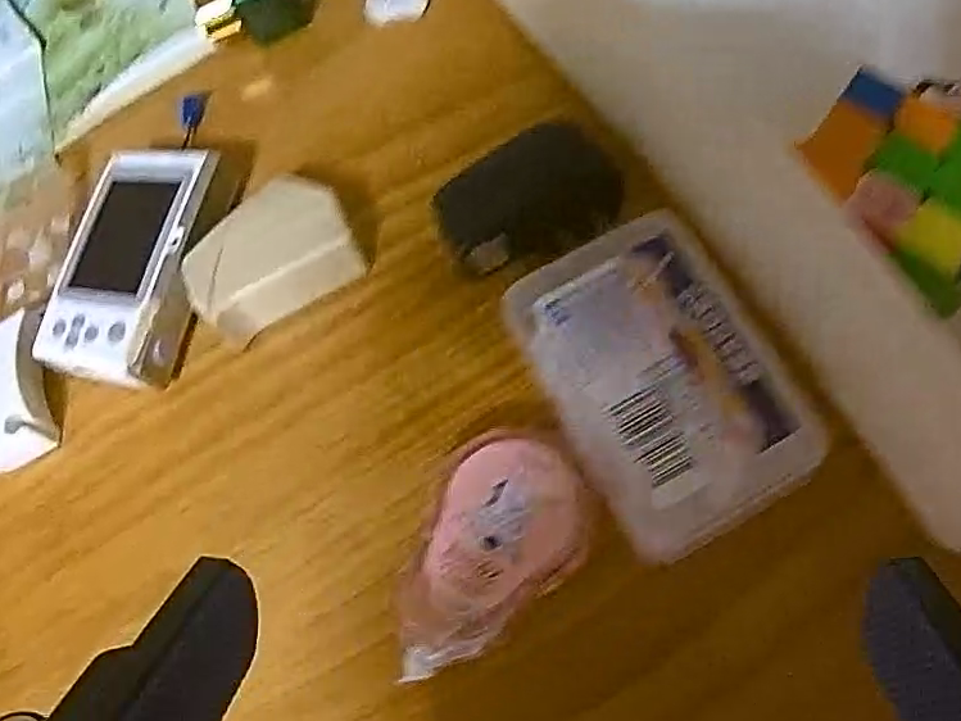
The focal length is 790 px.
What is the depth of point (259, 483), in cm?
24.2
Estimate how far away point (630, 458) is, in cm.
20.1
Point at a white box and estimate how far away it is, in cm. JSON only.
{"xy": [281, 257], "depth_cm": 24.4}
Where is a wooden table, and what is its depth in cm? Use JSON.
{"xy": [294, 517], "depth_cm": 23.7}
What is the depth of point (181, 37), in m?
0.320
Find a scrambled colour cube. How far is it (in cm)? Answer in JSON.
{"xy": [916, 176], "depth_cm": 19.8}
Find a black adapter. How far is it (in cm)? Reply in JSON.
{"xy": [529, 196], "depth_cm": 24.5}
